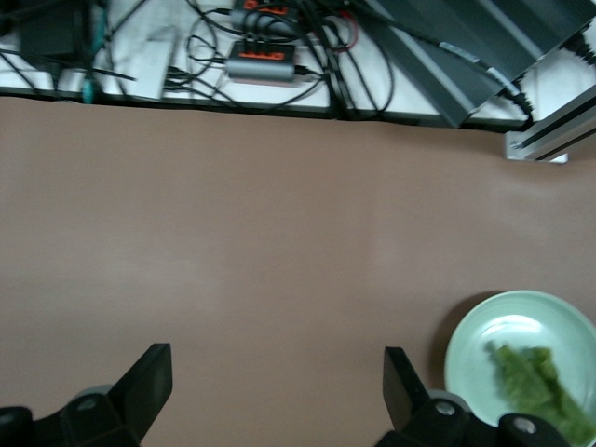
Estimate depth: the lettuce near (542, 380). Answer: about 42.1 centimeters
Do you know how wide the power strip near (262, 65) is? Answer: about 4.4 centimeters
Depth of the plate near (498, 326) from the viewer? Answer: about 43.7 centimeters
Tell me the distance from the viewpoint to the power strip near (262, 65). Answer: about 48.3 centimeters
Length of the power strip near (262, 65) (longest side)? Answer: about 9.1 centimeters
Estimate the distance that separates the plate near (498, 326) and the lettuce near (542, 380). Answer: about 7.5 centimeters
